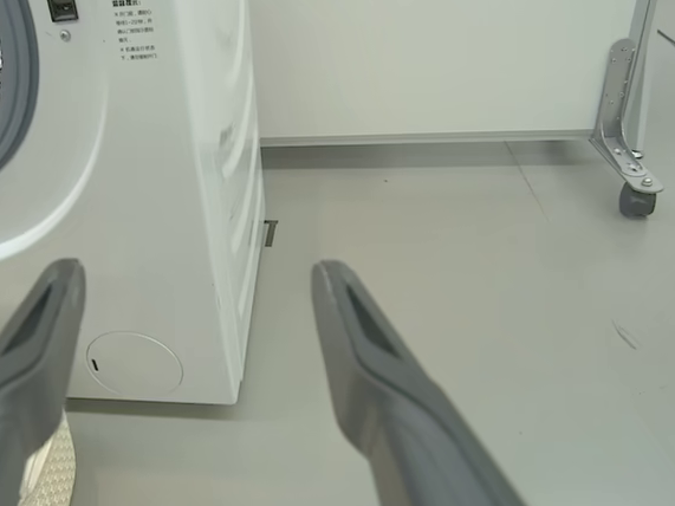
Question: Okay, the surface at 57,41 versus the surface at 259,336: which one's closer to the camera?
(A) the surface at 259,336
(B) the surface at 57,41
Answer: B

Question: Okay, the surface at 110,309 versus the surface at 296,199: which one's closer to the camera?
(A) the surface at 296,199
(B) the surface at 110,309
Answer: B

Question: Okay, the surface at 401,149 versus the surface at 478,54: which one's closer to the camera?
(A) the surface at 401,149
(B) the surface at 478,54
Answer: B

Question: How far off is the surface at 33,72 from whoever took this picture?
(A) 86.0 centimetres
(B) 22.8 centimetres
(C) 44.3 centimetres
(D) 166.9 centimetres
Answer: C

